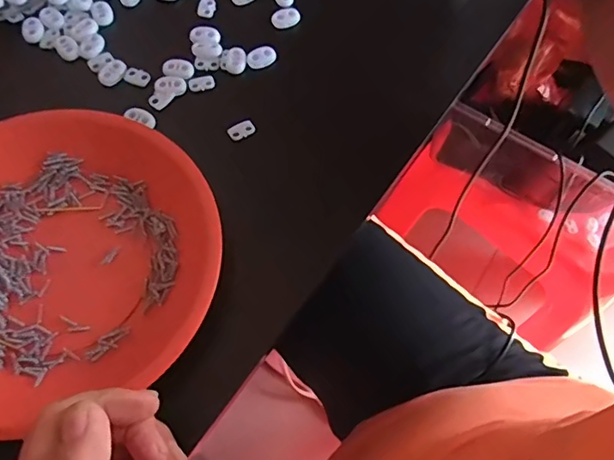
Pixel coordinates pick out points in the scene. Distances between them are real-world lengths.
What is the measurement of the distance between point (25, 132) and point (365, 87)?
1.246ft

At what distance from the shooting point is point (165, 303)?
1.006 feet

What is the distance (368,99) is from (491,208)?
0.751 ft

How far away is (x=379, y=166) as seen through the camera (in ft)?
2.066

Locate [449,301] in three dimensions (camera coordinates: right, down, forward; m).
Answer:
(0.116, 0.058, 0.420)

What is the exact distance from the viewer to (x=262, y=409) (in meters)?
0.957

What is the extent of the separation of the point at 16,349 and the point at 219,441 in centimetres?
73.5

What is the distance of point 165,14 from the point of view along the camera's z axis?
40.9 cm

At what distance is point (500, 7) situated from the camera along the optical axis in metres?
0.460

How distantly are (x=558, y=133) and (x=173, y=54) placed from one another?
1.722ft

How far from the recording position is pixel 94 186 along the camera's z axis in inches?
13.35

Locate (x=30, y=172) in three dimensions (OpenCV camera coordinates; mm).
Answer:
(-182, -38, 339)

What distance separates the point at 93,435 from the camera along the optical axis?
0.662 ft

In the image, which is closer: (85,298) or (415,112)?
(85,298)

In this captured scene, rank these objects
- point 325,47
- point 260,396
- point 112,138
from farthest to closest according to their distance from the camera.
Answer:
point 260,396, point 325,47, point 112,138

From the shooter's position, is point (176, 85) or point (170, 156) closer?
point (170, 156)

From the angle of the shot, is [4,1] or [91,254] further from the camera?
[4,1]

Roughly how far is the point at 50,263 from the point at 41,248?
0.012 m

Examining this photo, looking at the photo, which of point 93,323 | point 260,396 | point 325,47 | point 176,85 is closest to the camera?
point 93,323

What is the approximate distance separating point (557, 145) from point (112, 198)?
58.9cm

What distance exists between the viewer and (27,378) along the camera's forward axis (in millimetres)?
288

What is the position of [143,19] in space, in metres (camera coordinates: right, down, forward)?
(-0.129, -0.166, 0.406)

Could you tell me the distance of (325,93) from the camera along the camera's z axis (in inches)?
24.29
